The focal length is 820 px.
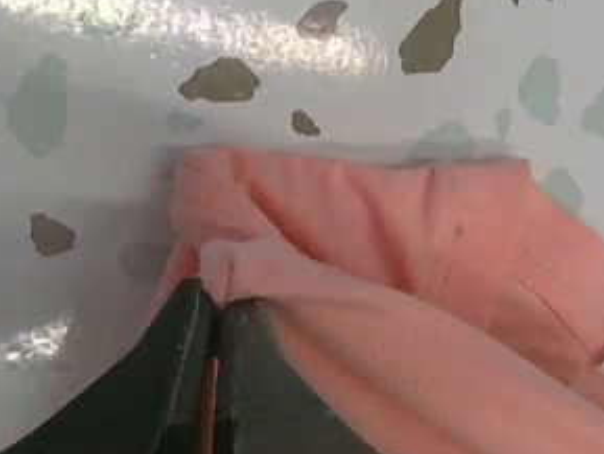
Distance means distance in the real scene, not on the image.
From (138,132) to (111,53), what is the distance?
0.062ft

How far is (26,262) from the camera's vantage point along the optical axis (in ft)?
0.585

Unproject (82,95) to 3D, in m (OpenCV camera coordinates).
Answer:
(-0.048, -0.029, 0.175)

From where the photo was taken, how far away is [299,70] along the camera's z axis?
19.5 cm

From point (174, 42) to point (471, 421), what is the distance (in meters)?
0.103

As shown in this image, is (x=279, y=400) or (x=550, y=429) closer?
(x=279, y=400)

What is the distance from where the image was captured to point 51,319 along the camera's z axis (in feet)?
0.602

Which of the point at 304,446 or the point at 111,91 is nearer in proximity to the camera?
the point at 304,446

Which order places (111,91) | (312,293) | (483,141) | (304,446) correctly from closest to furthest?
(304,446)
(312,293)
(111,91)
(483,141)

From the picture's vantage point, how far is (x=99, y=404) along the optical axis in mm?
90

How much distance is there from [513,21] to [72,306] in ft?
0.444

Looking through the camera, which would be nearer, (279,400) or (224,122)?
(279,400)

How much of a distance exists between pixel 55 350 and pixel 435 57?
0.388 ft

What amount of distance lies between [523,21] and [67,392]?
0.150 metres

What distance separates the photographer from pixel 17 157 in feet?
0.565

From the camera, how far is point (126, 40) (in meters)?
0.176

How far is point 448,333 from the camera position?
0.172 metres

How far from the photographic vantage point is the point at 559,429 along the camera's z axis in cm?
18.0

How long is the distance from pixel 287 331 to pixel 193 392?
6.0 centimetres

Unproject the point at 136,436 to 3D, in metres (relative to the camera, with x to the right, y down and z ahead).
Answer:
(-0.016, 0.021, 0.082)

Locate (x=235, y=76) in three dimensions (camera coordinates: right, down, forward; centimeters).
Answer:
(-1.6, -3.5, 18.9)

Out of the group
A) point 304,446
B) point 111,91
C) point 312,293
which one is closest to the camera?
point 304,446

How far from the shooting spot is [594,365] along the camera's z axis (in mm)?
247
